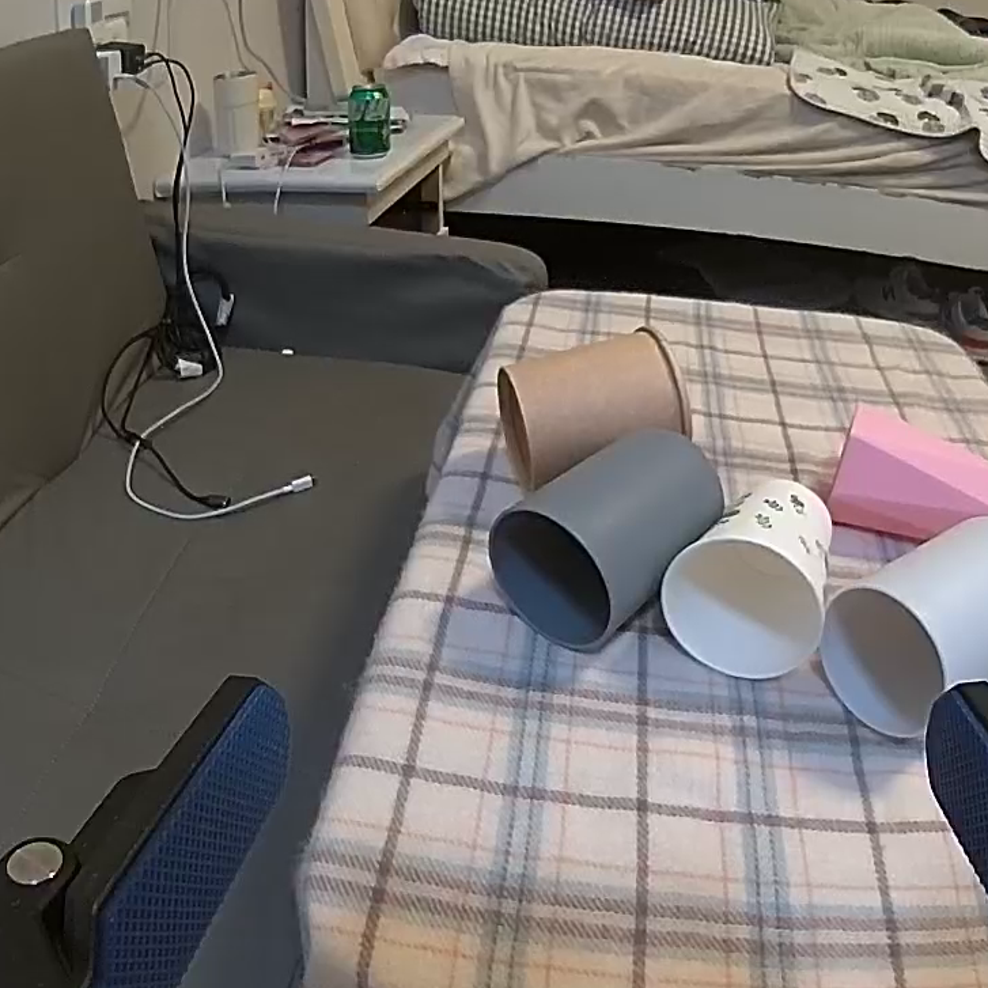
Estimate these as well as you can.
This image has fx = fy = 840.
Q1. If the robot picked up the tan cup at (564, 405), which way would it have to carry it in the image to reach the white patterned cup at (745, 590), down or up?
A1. down

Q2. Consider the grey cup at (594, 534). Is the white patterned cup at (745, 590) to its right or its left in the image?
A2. right

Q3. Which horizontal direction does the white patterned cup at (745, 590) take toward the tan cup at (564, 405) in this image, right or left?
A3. left

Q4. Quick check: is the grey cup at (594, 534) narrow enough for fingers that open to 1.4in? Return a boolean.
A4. False

